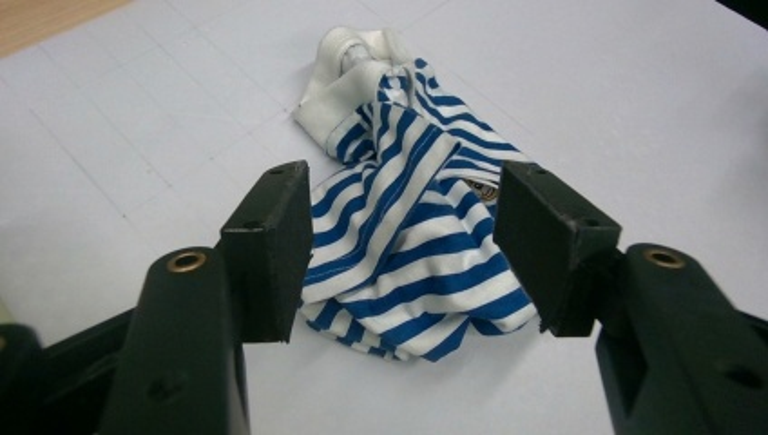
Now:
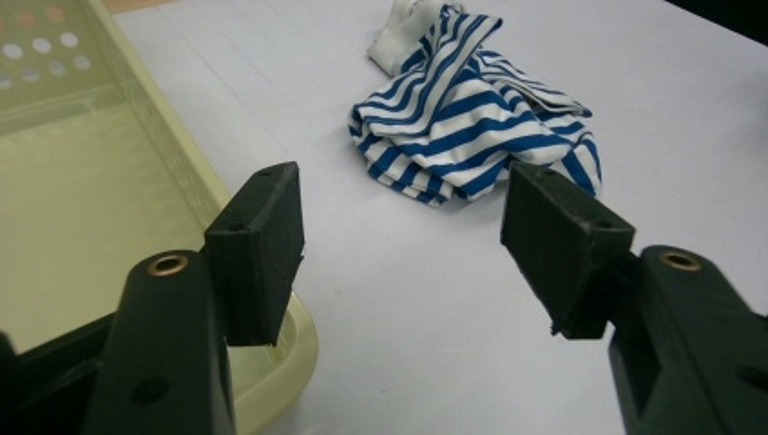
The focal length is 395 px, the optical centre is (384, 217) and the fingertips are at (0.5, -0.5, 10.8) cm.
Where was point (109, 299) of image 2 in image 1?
out of view
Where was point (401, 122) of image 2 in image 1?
[339, 265]
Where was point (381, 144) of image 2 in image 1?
[316, 303]
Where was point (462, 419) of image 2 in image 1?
out of view
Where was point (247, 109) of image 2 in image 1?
[143, 238]
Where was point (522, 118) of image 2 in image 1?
[492, 269]
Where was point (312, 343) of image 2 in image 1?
out of view
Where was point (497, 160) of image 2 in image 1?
[460, 320]
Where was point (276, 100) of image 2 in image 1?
[180, 215]
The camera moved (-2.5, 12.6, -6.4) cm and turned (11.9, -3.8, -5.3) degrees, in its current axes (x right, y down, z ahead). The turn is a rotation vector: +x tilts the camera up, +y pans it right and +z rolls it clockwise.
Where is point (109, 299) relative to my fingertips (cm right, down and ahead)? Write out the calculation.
In image 1: out of view, so can't triangulate
Depth by eye ≈ 19.8 cm
Right of the camera ≈ -14.0 cm
Down from the camera ≈ 4.2 cm
Offset = (right, down, depth) - fingertips = (-14.0, 4.2, 19.8) - (0.5, -0.5, 10.8) = (-14.5, 4.7, 9.0) cm
Between the fingers? no
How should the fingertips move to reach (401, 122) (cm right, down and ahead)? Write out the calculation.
In image 1: (339, 265)
Lens distortion: small
Corrected for the turn = (339, 265) rotated by (-11.9, 3.8, 5.3) degrees = (356, 348)
Disparity in y = 348 - 122 = 226 px
Pixels from centre = 348 - 217 = 131 px
Depth = (focal length · move down - pixels from centre · move ahead) / disparity = (395 · 12.6 - 131 · (-6.4)) / 226 = (4977 - (-838.4)) / 226 = 5815.4 / 226 = 25.7 cm
Right of the camera = (x - centre x) · depth / focal length = (401 - 384) · 25.7 / 395 = 1.1 cm
Down from the camera = (y - centre y) · depth / focal length = (122 - 217) · 25.7 / 395 = -6.2 cm
Offset = (right, down, depth) - fingertips = (1.1, -6.2, 25.7) - (0.5, -0.5, 10.8) = (0.6, -5.7, 14.9) cm
Between the fingers? no
